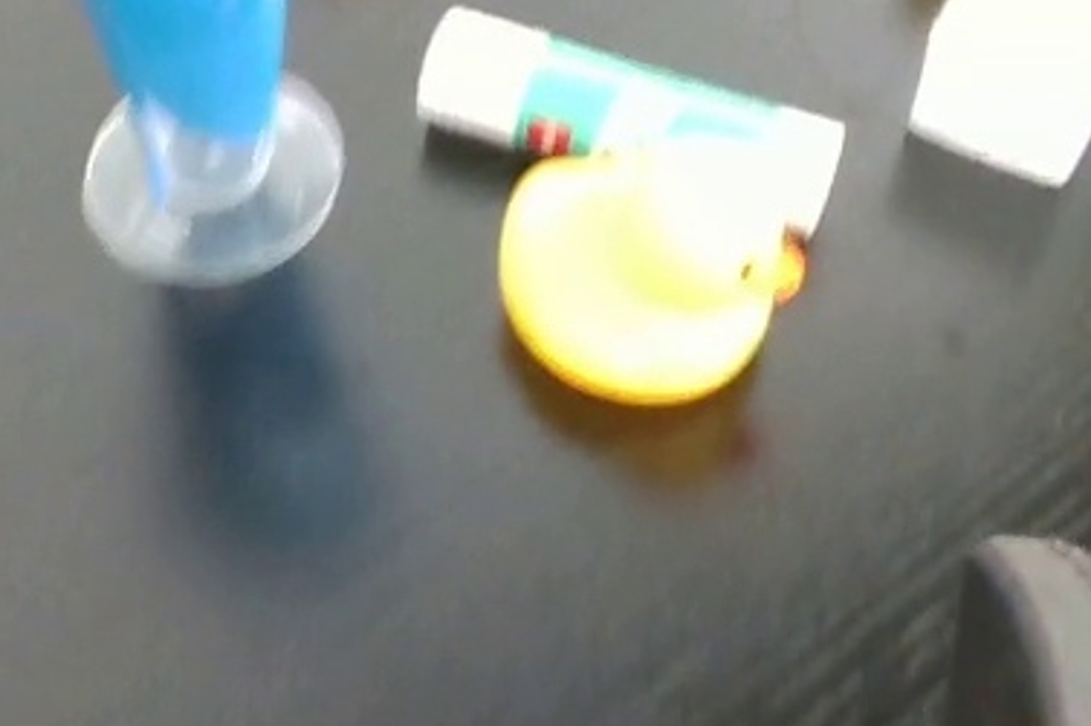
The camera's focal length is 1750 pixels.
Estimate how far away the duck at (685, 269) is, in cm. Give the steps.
Actual size ≈ 5.5 cm
Opposite edges: (501, 299), (790, 253)
Size in the image = sqrt((790 - 501)^2 + (299 - 253)^2) = 293 px
Depth = focal length * actual size / size in the image = 1750 * 5.5 / 293 = 32.8 cm
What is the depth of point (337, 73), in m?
0.381
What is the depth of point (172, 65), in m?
0.310
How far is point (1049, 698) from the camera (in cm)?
9.2
